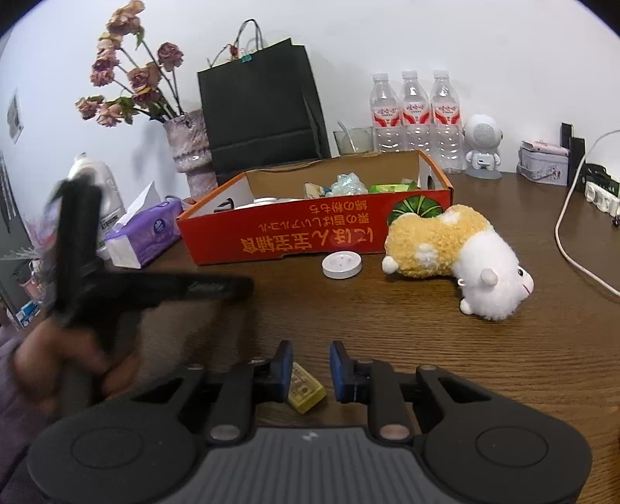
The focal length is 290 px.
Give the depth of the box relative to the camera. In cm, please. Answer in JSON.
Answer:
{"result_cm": 32.2}
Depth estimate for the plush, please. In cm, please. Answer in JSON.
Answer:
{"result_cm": 22.1}
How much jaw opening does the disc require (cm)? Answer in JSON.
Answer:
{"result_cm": 4.0}
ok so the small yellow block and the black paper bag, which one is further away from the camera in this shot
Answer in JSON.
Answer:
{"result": "black paper bag"}
